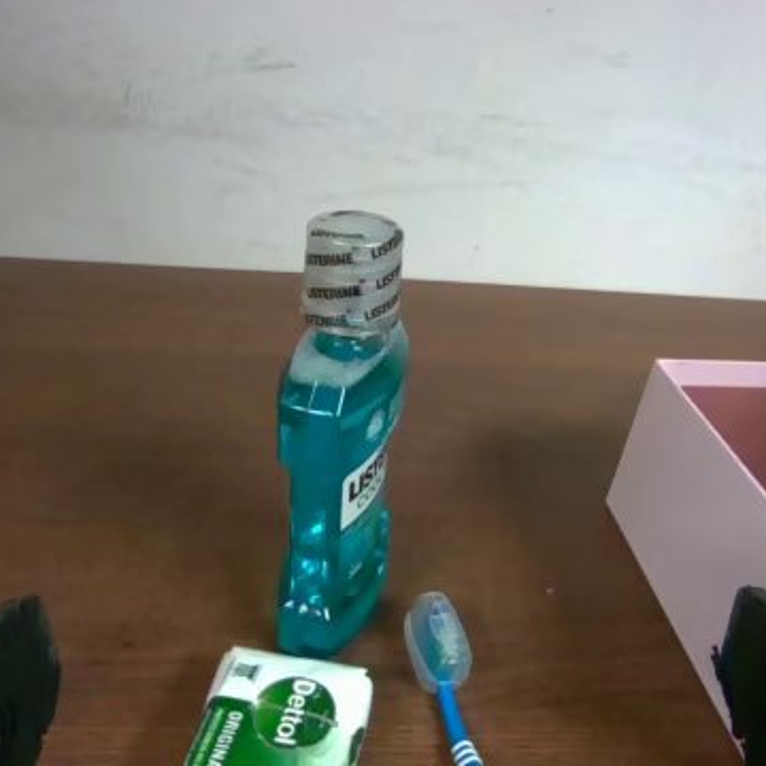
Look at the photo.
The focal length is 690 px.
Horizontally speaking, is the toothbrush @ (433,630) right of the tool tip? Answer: yep
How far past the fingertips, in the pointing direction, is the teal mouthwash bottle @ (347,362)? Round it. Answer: 13 centimeters
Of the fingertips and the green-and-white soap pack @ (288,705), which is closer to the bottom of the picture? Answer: the green-and-white soap pack @ (288,705)
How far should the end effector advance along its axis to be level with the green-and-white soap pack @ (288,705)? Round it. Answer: 9 centimeters
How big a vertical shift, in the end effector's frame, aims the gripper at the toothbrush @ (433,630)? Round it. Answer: down: 14 centimeters
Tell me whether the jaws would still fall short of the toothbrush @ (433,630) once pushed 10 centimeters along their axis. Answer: yep
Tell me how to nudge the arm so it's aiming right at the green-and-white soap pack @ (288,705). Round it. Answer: left: 4 centimeters, down: 13 centimeters
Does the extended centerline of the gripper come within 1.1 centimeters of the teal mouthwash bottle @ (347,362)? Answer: nope
